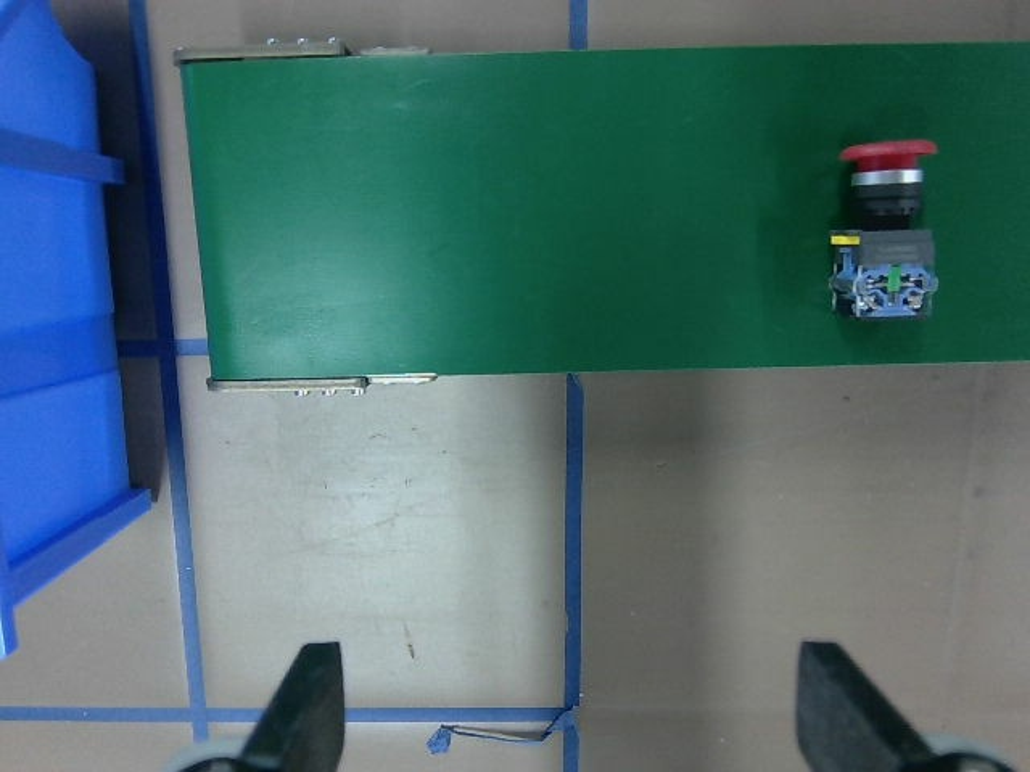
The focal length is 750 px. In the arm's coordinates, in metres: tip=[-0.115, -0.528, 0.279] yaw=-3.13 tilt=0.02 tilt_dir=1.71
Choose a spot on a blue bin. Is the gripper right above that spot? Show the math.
Blue bin: pixel (66, 494)
Going straight down, the gripper lands at: (542, 422)
Gap right in the picture ≈ -0.247 m
Gap up in the picture ≈ -0.022 m
Picture right, in the arm's axes = (cos(yaw), sin(yaw)) = (cos(-3.13), sin(-3.13)) = (-1.000, -0.012)
Picture up, in the arm's axes = (-sin(yaw), cos(yaw)) = (0.012, -1.000)
Move = gap right × picture right + gap up × picture up = -0.247 × (-1.000, -0.012) + (-0.022) × (0.012, -1.000) = (0.247, 0.025) m
Goal = tip + move = (-0.115, -0.528) + (0.247, 0.025) = (0.132, -0.503) m
Length of the move = √(0.247² + 0.025²) = 0.248 m
Lined up (within 0.02 m)? 0.248 ≥ 0.02, so no
